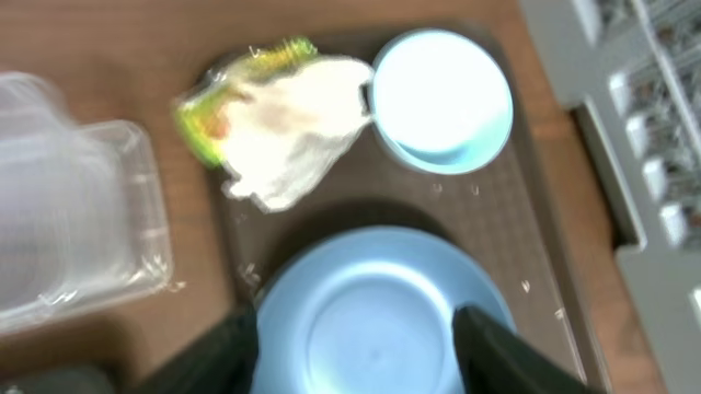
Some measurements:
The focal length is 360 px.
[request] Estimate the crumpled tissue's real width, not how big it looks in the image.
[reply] About 113 mm
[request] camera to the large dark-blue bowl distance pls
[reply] About 302 mm
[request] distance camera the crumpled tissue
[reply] About 292 mm
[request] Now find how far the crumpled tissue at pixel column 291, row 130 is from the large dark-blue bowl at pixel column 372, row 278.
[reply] About 141 mm
